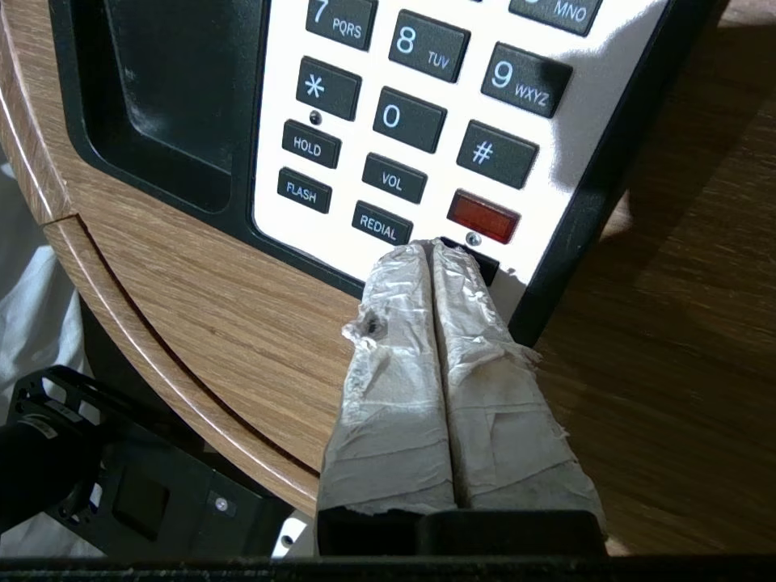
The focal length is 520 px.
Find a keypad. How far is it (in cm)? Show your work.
Pixel: (428, 43)
Endpoints: (394, 34), (462, 58)
Size in the image = sqrt((462 - 394)^2 + (58 - 34)^2) = 72 px
Real size ≈ 1.4 cm
Distance = focal length * real size / size in the image = 520 * 1.4 / 72 = 10.1 cm
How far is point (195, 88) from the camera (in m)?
0.134
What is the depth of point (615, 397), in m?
0.144
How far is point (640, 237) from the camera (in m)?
0.128
